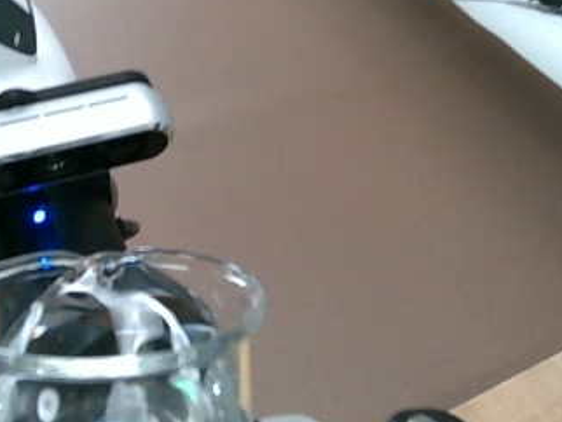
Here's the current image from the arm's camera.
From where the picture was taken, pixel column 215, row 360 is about 12.2cm away.
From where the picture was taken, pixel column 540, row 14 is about 67.6cm away.
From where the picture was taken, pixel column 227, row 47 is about 62.0cm away.
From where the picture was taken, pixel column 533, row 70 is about 61.1cm away.
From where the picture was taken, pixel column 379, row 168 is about 52.6cm away.
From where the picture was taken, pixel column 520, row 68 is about 61.3cm away.
